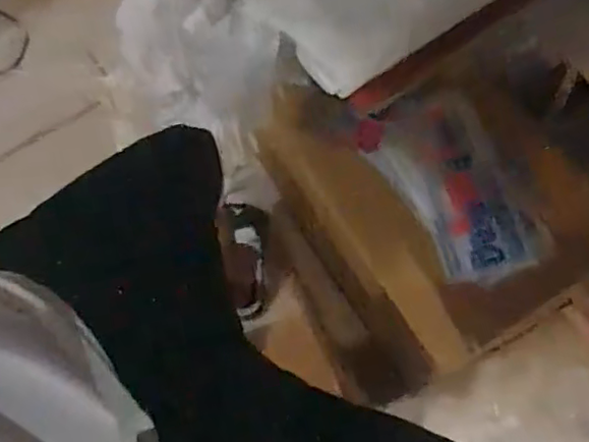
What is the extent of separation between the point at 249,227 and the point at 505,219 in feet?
1.995

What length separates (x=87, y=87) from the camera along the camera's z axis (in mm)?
1468

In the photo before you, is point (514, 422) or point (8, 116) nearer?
point (514, 422)

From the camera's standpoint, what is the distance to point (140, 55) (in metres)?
0.639

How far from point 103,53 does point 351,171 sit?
0.905 meters

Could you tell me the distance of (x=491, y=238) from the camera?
0.768 meters

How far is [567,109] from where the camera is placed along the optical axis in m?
0.725

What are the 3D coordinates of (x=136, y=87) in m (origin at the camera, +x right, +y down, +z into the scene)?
(-0.367, -0.312, 1.467)

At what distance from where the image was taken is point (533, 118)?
2.442 ft

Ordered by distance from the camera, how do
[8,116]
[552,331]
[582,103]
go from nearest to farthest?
[582,103], [552,331], [8,116]

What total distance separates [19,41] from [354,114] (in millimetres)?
1027

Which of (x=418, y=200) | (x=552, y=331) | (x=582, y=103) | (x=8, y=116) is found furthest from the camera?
(x=8, y=116)

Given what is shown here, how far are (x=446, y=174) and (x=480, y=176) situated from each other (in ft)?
0.140

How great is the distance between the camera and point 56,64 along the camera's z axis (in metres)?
1.490

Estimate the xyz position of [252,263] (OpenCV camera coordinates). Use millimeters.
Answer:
(-83, 84, 1264)

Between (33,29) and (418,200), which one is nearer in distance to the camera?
(418,200)

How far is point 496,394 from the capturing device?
113.9 cm

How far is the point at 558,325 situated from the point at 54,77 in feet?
3.964

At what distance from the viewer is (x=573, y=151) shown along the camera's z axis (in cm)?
72.9

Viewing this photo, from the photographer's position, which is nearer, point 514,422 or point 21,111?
point 514,422

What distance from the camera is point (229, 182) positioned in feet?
4.396

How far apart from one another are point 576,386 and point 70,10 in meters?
1.363

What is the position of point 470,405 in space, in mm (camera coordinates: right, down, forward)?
(325, 341, 1162)
